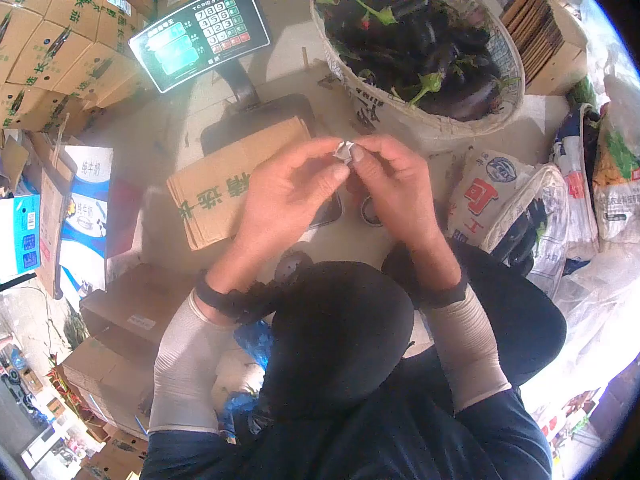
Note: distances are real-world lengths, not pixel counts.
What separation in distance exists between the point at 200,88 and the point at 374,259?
0.762 metres

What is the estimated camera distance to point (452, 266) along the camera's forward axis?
0.827 ft

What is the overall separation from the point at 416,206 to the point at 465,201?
459mm

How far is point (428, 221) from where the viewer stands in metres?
0.228

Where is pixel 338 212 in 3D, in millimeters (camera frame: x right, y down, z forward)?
(45, -66, 601)

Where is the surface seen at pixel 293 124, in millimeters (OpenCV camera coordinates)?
(-39, -185, 364)

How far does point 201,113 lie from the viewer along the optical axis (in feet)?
2.011

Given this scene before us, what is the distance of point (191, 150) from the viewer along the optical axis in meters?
0.644

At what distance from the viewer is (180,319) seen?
0.253m

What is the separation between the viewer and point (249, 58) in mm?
580

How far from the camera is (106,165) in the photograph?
39.1 centimetres

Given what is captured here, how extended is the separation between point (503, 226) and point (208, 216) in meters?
0.660

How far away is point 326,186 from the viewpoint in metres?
0.219

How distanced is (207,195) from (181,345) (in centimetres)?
25.3

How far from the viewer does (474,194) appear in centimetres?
54.4

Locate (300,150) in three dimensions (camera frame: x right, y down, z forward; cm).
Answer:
(-1.7, -8.3, 21.7)

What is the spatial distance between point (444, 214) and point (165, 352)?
0.744m

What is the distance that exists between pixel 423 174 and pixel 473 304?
0.188 m
